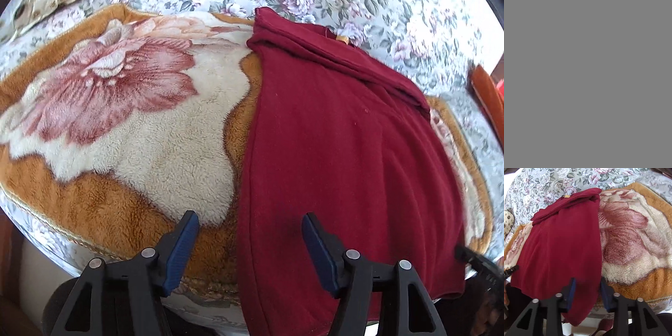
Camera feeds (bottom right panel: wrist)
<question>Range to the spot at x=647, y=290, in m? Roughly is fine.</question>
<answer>0.09 m</answer>
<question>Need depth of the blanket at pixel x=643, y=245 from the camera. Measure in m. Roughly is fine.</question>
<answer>0.11 m</answer>
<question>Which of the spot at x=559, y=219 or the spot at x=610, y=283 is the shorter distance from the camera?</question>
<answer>the spot at x=610, y=283</answer>
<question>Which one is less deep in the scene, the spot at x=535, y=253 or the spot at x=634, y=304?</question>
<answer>the spot at x=634, y=304</answer>
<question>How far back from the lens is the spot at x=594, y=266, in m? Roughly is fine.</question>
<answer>0.12 m</answer>
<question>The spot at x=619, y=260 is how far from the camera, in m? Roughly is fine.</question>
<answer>0.12 m</answer>
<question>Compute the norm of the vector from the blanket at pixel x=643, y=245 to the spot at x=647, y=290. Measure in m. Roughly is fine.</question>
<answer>0.07 m</answer>
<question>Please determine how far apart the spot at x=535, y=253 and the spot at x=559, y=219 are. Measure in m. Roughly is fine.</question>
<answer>0.13 m</answer>
